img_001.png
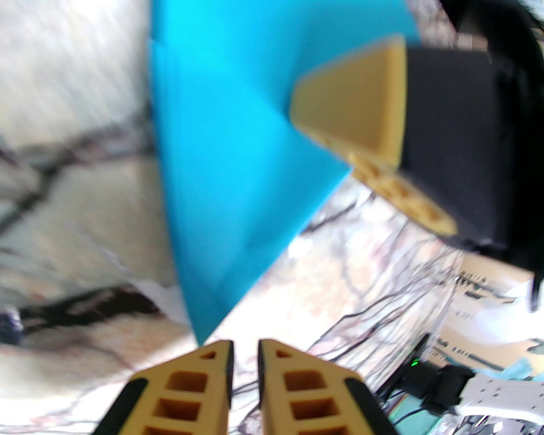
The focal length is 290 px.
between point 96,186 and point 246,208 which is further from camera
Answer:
Point 246,208.
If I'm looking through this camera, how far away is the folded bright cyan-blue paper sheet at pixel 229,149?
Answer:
8.8 centimetres.
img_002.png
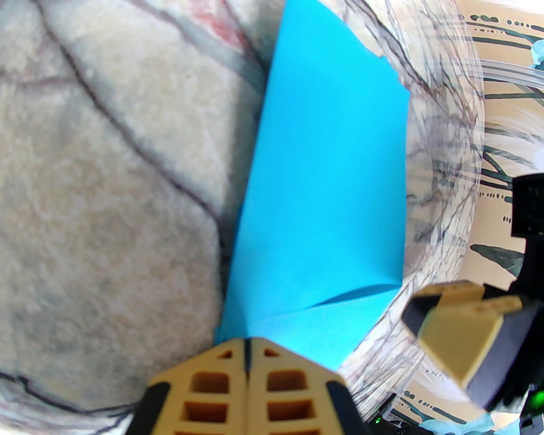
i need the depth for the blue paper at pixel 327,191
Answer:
9.5 centimetres.
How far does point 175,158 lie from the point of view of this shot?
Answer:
6.4 centimetres.
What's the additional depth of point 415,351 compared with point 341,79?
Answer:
29.5 centimetres.
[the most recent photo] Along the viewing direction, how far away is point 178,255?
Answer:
7.0 centimetres.
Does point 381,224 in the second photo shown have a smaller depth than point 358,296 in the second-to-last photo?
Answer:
Yes.
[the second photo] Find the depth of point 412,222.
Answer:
16.6 centimetres.
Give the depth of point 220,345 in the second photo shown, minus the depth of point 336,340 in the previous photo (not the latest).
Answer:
-8.6 centimetres.
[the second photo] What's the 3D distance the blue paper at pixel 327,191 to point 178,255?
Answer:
5.5 centimetres.
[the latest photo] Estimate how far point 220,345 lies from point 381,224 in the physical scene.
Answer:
9.1 centimetres.
